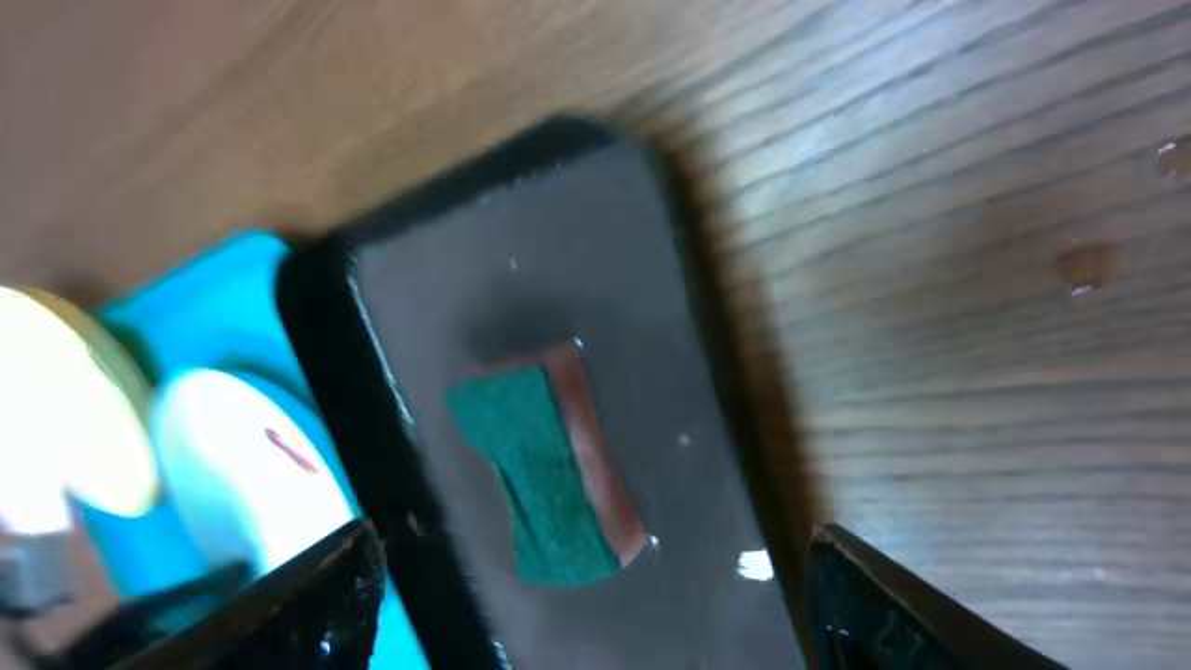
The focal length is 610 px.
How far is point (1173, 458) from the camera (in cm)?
16.6
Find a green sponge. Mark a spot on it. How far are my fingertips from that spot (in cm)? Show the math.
Where the fingertips would meet: pixel (588, 554), depth ≈ 9.5 cm
Green sponge: pixel (503, 406), depth ≈ 23.4 cm
Ahead = object depth - fingertip depth = 23.4 - 9.5 = 13.9 cm
Right of the fingertips ≈ -3.3 cm
Down from the fingertips ≈ -0.6 cm
Distance = sqrt(ahead^2 + right^2 + down^2) = sqrt(13.9^2 + (-3.3)^2 + (-0.6)^2) = 14.3 cm
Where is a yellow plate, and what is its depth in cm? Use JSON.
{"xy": [71, 380], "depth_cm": 45.1}
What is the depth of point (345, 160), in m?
0.276
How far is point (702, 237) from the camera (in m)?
0.209
